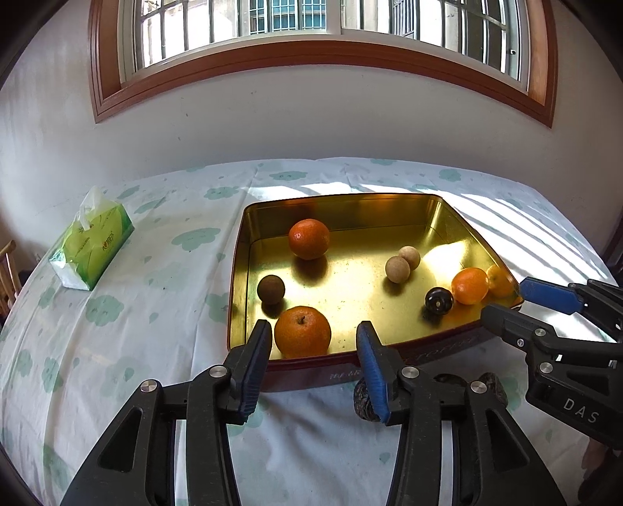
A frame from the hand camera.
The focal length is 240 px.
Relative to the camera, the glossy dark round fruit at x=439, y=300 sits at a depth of 18 centimetres.
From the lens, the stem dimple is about 16 centimetres away.
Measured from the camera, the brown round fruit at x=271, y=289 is 20 centimetres away.
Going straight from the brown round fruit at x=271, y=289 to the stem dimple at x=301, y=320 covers 5 centimetres.
